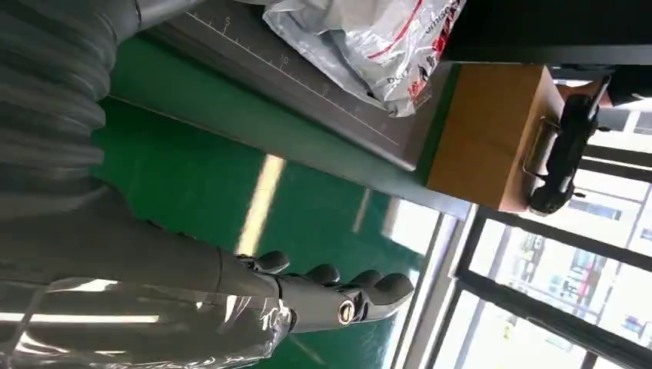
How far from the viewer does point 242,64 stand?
22.5cm

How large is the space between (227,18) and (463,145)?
40.4cm

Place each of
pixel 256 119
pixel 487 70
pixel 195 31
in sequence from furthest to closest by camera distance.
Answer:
1. pixel 487 70
2. pixel 256 119
3. pixel 195 31

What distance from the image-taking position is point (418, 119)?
16.12 inches

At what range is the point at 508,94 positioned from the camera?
0.463 metres

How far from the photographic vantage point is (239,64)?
0.224 meters

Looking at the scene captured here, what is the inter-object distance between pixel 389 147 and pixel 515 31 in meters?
0.177

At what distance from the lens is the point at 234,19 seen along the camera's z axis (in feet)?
0.694

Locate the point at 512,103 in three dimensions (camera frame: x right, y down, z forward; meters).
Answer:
(0.259, -0.116, 0.460)

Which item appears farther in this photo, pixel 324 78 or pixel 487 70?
pixel 487 70

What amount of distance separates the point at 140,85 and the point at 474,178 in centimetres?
44.8

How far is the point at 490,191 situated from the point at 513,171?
0.041 m

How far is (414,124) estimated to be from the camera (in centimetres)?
40.7

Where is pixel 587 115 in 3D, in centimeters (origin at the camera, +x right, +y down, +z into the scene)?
(36.5, -10.0, 46.1)

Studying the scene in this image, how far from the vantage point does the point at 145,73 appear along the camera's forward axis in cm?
20.4

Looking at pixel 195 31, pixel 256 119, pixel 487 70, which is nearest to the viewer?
pixel 195 31

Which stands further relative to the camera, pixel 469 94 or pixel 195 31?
pixel 469 94

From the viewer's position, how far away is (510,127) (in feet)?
1.518

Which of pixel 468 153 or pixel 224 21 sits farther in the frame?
pixel 468 153

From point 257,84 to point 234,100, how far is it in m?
0.025

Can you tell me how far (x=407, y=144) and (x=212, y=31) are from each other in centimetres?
26.6

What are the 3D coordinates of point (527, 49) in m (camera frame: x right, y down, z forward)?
(0.208, -0.142, 0.342)

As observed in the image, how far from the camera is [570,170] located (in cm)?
47.0
